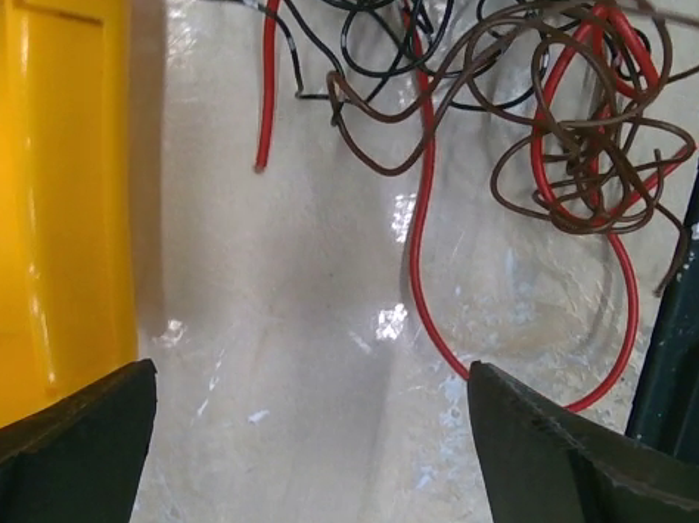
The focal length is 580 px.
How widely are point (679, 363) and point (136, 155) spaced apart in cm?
20.5

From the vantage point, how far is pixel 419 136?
0.601 feet

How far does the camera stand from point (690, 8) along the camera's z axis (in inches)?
7.18

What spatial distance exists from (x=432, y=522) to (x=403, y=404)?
0.06 m

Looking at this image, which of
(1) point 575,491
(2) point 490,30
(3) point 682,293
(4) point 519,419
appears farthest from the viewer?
(3) point 682,293

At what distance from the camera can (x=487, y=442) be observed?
0.13m

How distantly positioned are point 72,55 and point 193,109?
0.04 meters

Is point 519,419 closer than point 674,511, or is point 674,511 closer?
point 674,511

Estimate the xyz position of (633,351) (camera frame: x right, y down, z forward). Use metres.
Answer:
(0.106, 0.034, 0.214)

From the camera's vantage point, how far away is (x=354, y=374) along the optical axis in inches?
8.01

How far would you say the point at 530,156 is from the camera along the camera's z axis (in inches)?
7.29

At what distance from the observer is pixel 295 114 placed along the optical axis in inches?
6.99

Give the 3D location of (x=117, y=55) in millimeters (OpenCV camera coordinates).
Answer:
(-56, -50, 140)

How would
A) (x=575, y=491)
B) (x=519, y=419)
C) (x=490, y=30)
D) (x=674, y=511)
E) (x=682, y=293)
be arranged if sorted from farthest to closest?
1. (x=682, y=293)
2. (x=490, y=30)
3. (x=519, y=419)
4. (x=575, y=491)
5. (x=674, y=511)

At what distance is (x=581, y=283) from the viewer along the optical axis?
20.4cm

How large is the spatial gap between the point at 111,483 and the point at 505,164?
0.479ft

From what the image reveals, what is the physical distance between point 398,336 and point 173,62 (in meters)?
0.11

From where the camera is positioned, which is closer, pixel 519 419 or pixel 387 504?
pixel 519 419

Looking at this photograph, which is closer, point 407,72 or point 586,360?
point 407,72

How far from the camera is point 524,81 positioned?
0.18 meters

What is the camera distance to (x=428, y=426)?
0.21m

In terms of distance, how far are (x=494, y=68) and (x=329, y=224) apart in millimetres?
71

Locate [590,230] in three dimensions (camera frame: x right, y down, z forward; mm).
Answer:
(81, -10, 194)
